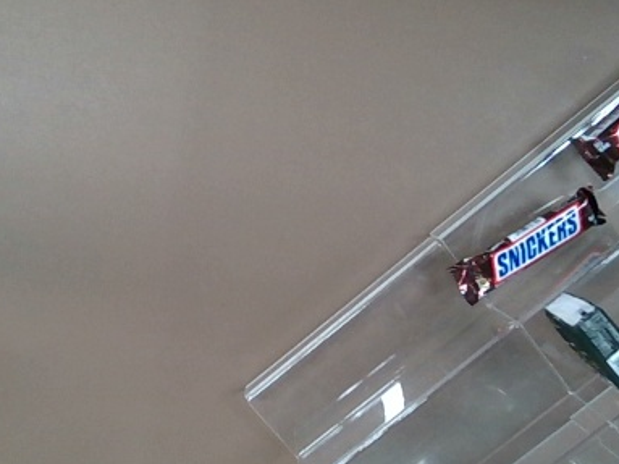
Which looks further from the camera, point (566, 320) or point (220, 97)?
point (220, 97)

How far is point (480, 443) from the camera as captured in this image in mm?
619

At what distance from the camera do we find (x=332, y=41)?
1.928 feet

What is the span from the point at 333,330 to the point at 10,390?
12.49 inches

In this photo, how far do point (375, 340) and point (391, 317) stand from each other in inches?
1.03

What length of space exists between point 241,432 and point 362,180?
0.269 metres

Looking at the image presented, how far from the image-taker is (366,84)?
593mm

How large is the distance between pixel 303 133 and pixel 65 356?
31.0cm

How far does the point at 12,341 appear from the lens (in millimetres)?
597

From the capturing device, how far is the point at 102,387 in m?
0.604

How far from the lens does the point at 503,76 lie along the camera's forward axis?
60.1 centimetres

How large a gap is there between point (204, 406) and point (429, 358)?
0.220 meters

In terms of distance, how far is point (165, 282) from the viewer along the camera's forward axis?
23.57 inches

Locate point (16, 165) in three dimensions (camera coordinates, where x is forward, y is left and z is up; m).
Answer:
(0.587, 0.271, 0.062)

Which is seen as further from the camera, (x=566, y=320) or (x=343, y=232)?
(x=343, y=232)

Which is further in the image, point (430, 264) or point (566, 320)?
point (430, 264)

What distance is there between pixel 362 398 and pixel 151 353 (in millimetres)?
206

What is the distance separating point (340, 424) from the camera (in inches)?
23.61

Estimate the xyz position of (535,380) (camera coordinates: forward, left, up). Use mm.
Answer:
(619, -215, -142)

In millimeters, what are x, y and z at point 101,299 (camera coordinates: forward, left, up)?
(597, 198, -64)

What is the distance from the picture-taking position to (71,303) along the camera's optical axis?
596mm
